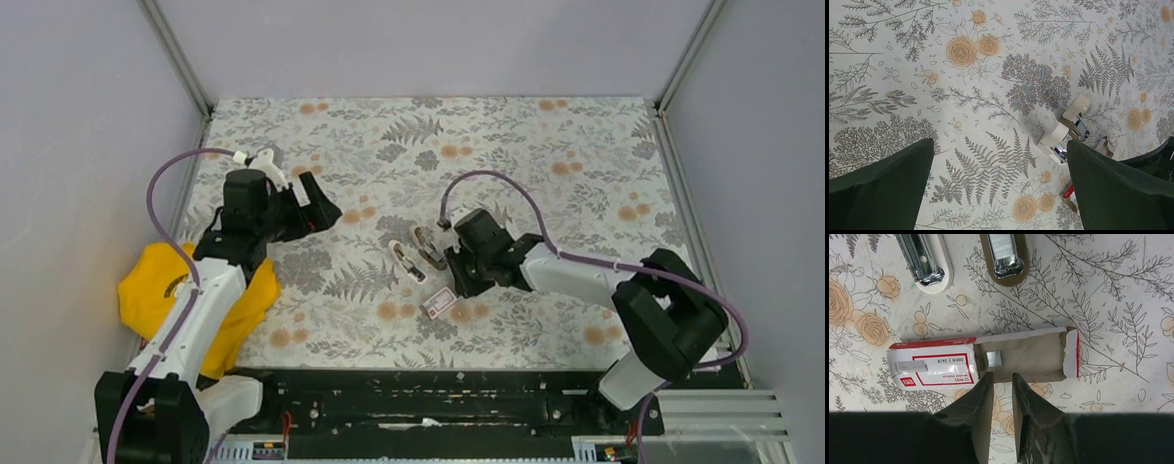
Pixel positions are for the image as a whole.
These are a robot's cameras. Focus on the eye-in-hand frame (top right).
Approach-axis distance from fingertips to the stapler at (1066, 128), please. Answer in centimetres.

8.8 centimetres or so.

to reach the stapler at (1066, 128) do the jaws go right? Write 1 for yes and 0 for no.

1

